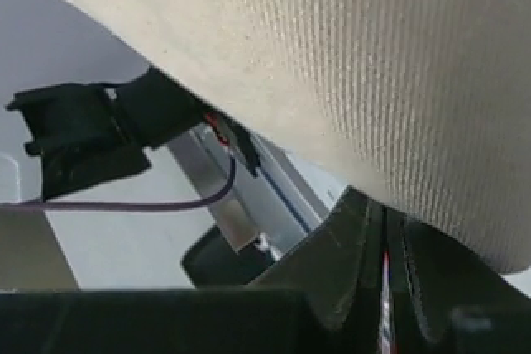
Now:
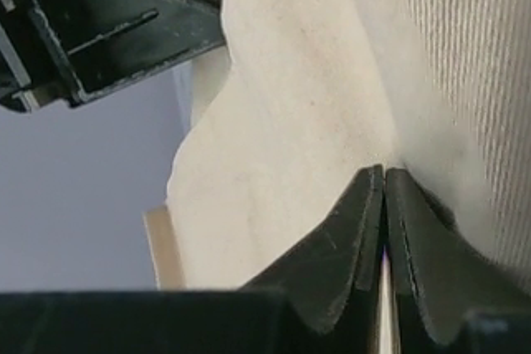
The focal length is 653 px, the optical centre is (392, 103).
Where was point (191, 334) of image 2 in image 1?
on the gripper
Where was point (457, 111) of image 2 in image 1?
moved
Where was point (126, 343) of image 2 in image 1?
on the gripper
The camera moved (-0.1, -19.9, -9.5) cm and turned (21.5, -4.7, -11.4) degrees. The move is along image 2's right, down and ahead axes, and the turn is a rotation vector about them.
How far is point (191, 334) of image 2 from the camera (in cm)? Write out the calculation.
Match in image 1: it moves with the camera, so can't triangulate
Depth by eye ≈ 3.3 cm
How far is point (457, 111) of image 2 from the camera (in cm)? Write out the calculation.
Match in image 1: it moved, so can't triangulate
Depth by eye ≈ 10.4 cm
